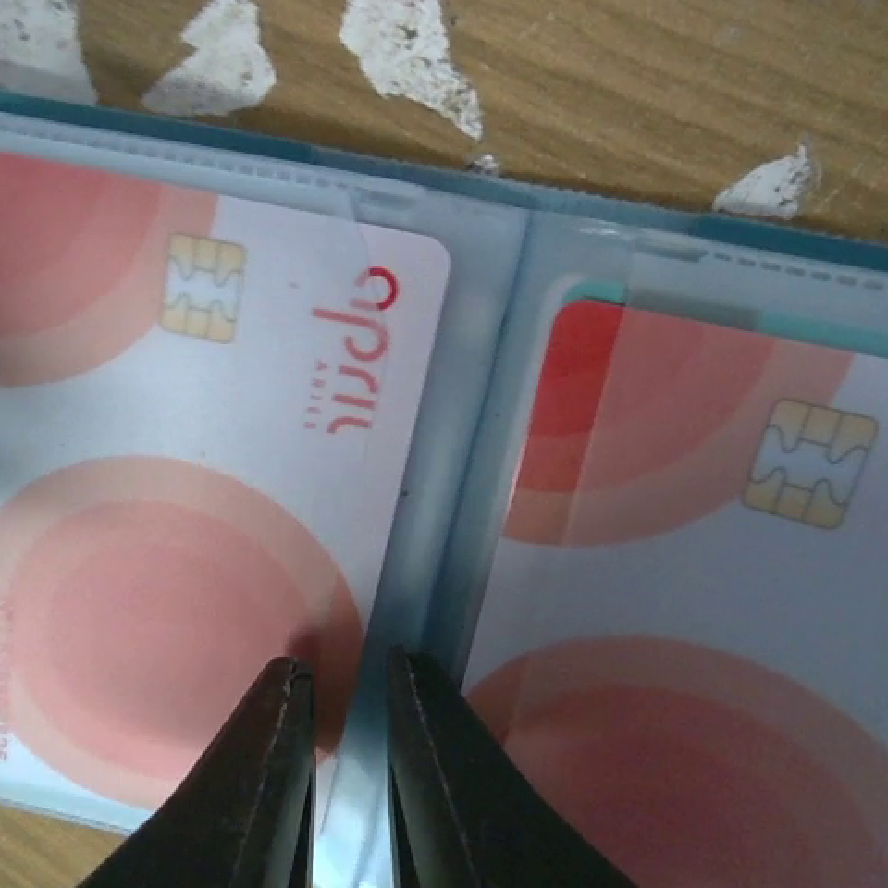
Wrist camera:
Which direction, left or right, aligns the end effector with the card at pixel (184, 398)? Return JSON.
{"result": "left"}
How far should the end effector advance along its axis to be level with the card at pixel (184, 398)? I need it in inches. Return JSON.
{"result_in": 0.3}
